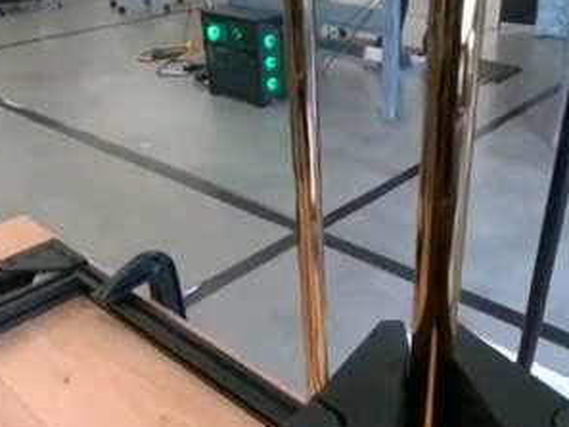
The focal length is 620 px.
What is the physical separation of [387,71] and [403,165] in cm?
76.7

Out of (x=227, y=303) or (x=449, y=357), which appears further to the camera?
(x=227, y=303)

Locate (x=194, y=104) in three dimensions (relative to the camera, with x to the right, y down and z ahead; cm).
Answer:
(-50.4, -62.8, 374.1)

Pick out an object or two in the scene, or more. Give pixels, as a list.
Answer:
- gold stem (441, 113)

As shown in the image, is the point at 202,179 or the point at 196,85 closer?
the point at 202,179

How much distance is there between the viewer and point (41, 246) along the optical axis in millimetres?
641

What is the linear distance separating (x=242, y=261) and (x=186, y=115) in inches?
61.38

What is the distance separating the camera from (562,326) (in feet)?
5.657

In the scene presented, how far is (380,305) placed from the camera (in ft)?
6.439

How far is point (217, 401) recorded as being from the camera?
18.30 inches

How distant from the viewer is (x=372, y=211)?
2.500 m

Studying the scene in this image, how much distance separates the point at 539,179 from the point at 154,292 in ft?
7.763

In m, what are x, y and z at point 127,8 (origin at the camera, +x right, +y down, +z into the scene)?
(-1.351, -1.796, 5.783)

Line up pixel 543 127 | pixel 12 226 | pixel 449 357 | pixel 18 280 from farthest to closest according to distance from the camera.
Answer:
pixel 543 127 → pixel 12 226 → pixel 18 280 → pixel 449 357

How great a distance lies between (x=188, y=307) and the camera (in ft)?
6.547

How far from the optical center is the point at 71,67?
175.61 inches

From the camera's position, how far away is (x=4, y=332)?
557 mm

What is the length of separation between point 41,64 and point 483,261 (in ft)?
11.883
